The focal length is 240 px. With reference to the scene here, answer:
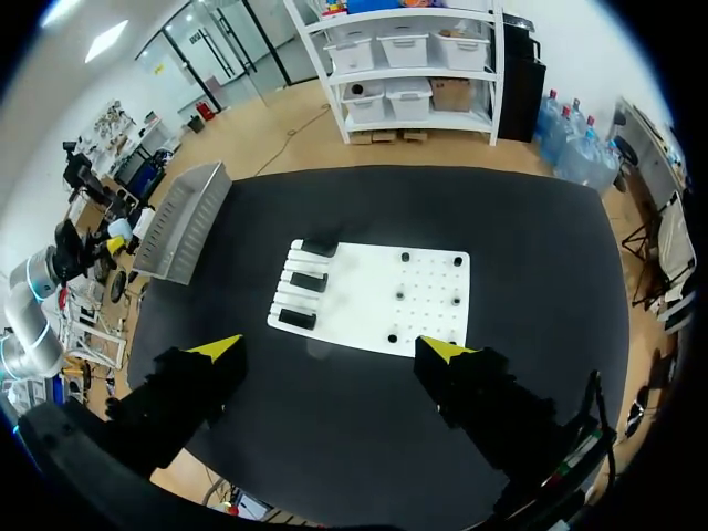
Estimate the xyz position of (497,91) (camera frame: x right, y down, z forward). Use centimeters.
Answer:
(97.1, -103.2, 91.3)

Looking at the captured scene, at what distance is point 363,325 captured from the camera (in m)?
0.314

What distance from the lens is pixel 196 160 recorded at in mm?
2482

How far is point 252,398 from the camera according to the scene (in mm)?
311

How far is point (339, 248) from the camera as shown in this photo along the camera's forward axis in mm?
379

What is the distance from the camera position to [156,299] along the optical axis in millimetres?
479

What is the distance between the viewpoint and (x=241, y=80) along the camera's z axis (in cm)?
269.0

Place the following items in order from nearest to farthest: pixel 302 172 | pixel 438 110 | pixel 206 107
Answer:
pixel 302 172, pixel 438 110, pixel 206 107

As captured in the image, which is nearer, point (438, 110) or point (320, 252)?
point (320, 252)

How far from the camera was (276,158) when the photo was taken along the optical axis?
6.135ft

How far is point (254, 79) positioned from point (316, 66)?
94.89 inches

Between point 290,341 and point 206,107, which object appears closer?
point 290,341

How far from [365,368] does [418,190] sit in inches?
12.20

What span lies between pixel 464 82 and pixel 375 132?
79.0 cm

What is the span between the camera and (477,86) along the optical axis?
1.261 metres

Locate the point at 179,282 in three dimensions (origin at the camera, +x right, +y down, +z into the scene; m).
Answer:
(-0.356, 0.055, 0.431)

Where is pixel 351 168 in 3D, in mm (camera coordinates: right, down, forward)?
(24, -188, 468)

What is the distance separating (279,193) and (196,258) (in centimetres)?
25.1

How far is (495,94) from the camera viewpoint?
0.970m

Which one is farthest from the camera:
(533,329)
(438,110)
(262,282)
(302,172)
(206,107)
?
(206,107)

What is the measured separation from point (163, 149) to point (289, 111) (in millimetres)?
2588

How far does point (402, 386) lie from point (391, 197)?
12.22 inches

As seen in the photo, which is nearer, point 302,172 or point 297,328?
point 297,328
